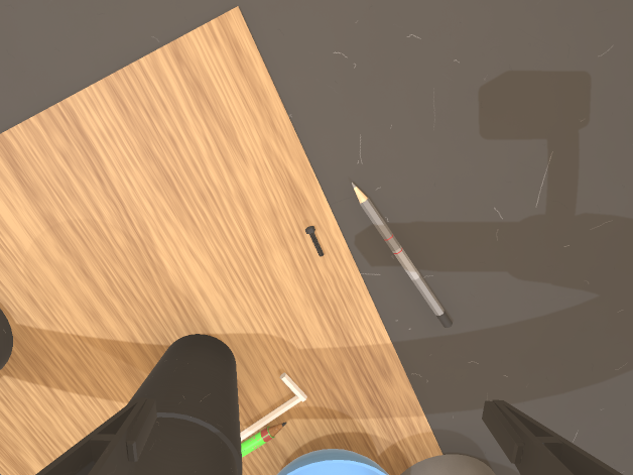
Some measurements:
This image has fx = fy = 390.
(1) What's the length of the vector from the pencil at pixel (x=402, y=257) to the spot at (x=135, y=66), in inches?
Solution: About 8.8 inches
(2) depth check: the hex key at pixel (x=279, y=409) vs the cup at pixel (x=200, y=398), which is farther
Solution: The hex key
(3) Compare the depth of the pen at pixel (x=260, y=439) and the spot at (x=431, y=15); which is closer to the camera?
Solution: The spot at (x=431, y=15)
(4) What's the z-distance of the spot at (x=207, y=250) from the camera, in inches?
Solution: About 11.0 inches
(5) How far from the camera would you say the bolt at pixel (x=314, y=239) is, in inches?
Solution: About 11.0 inches
(6) What's the range from the camera to the spot at (x=522, y=11), in inches?
Solution: About 10.1 inches
